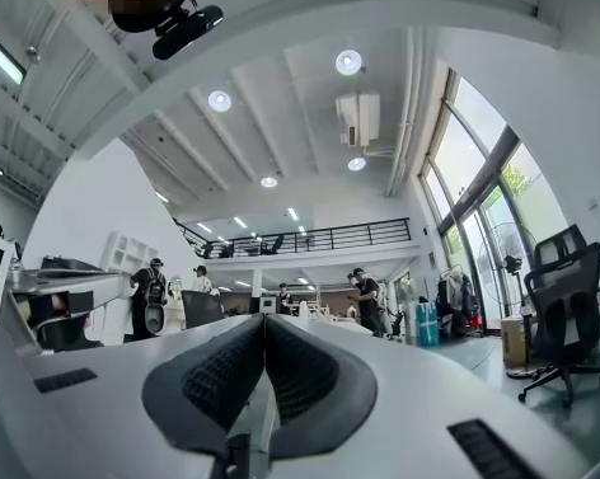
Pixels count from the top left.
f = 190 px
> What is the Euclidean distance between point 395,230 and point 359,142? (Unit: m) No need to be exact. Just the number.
3.1
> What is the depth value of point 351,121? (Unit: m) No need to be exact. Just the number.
4.2
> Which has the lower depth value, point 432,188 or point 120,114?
point 120,114
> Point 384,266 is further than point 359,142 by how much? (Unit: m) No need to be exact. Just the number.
2.0
